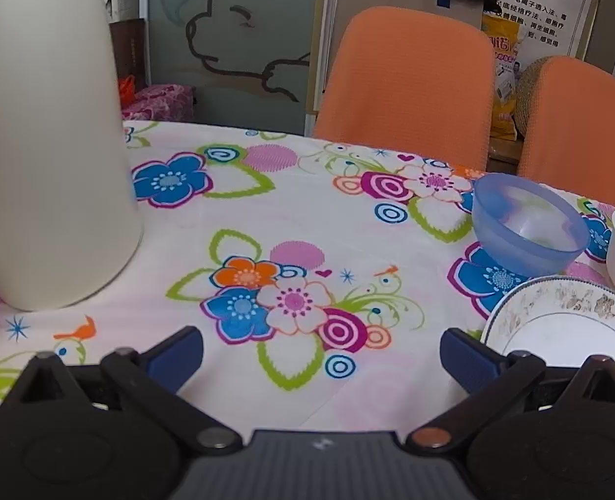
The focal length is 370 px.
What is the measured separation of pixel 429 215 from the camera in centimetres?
29.3

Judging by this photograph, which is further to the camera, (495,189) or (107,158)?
(495,189)

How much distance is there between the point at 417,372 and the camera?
7.11 inches

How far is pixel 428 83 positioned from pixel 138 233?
26.44 inches

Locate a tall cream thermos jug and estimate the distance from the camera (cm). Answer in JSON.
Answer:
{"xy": [24, 126], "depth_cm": 12.7}

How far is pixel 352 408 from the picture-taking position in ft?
0.538

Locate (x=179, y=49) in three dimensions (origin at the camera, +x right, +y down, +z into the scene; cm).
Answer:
(-52.7, -80.1, 125.3)

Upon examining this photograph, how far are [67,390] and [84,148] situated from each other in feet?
0.470

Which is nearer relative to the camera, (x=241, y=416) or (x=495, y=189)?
(x=241, y=416)

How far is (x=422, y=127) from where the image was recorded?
0.723 m

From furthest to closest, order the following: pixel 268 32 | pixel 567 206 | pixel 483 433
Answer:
pixel 268 32 > pixel 567 206 > pixel 483 433

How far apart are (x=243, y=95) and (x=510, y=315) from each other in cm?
137.7

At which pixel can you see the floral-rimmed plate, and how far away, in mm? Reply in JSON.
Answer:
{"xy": [575, 333], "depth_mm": 185}

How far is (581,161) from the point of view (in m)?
0.678

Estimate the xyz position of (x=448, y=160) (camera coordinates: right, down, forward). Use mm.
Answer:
(301, -190, 727)

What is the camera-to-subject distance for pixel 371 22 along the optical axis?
67.5 centimetres

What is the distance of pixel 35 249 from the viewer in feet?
0.541

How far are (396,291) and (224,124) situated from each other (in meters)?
1.380

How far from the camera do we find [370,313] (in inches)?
8.27

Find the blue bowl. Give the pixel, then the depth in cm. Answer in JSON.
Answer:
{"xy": [529, 224], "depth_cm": 27.5}
